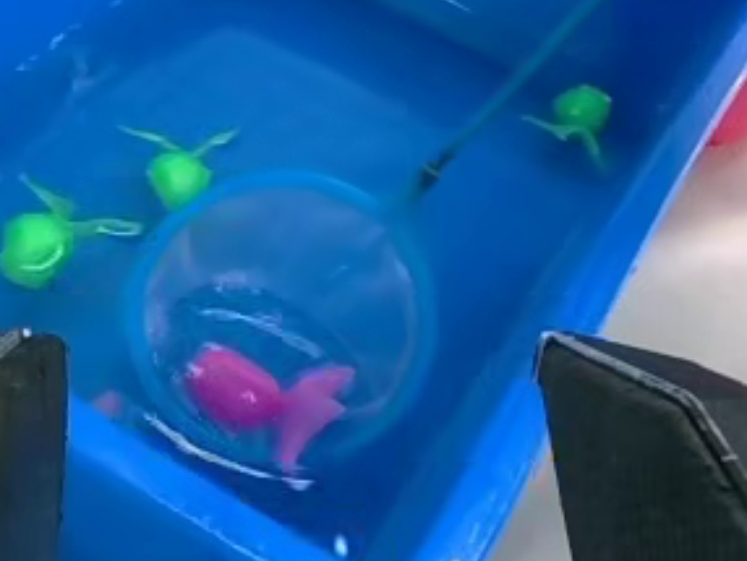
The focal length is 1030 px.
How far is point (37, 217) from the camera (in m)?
0.258
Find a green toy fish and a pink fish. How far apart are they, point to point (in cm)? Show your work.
Green toy fish: pixel (40, 238), depth ≈ 25.4 cm
Pink fish: pixel (244, 400), depth ≈ 23.5 cm
Difference across the image ≈ 6.4 cm
Depth difference = 25.4 − 23.5 = 1.9 cm
Straight-line distance = √(difference across the image² + depth difference²) = √(6.4² + 1.9²) = 6.7 cm
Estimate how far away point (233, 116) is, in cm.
32.9
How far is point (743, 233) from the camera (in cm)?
37.0
